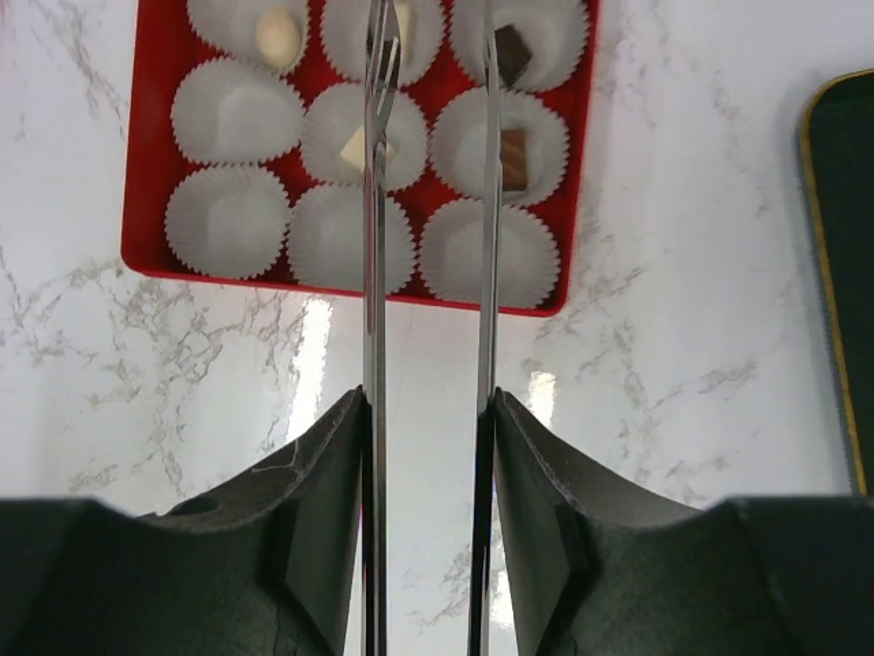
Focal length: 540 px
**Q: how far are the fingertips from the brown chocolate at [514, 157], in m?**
roughly 0.216 m

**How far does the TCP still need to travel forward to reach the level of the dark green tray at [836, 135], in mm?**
roughly 215 mm

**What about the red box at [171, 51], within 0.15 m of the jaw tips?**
no

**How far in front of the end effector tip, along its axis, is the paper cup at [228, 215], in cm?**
roughly 20.0 cm

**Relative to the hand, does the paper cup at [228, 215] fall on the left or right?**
left

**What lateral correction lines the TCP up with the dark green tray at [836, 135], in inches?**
right by 9.8 in

